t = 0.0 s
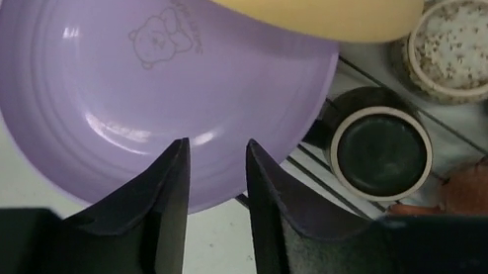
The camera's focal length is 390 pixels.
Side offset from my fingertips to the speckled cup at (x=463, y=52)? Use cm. From here, 14.0 cm right.
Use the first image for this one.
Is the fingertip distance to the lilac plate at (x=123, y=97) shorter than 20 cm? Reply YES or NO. YES.
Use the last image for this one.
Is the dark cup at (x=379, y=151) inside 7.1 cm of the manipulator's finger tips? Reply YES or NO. NO.
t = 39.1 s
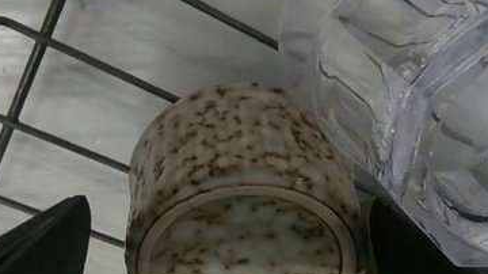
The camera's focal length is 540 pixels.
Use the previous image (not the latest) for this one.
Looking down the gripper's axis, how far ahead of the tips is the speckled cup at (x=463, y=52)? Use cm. I'd say 7.6 cm.
